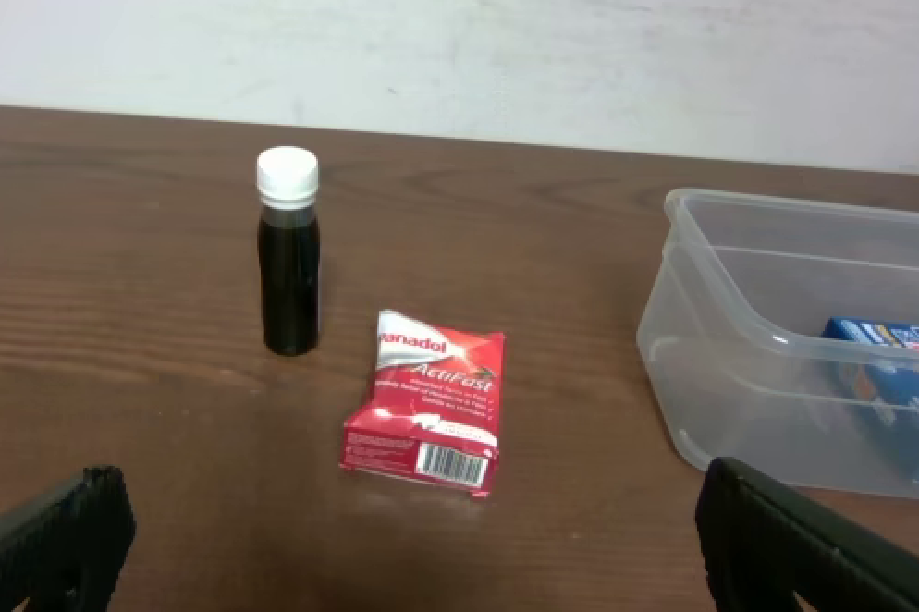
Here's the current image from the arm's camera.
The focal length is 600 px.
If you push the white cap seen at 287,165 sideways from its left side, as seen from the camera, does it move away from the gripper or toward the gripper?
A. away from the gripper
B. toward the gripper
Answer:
B.
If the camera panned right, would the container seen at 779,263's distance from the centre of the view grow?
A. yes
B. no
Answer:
B.
